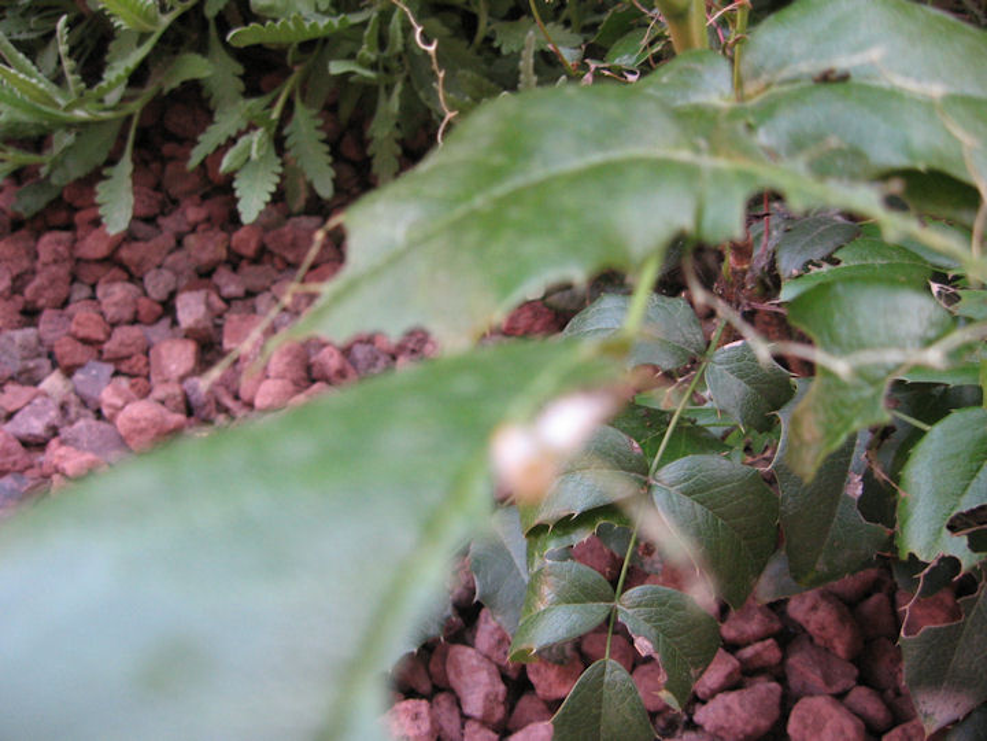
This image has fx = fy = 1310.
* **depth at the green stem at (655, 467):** 329 millimeters.
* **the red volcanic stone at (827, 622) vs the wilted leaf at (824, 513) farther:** The red volcanic stone.
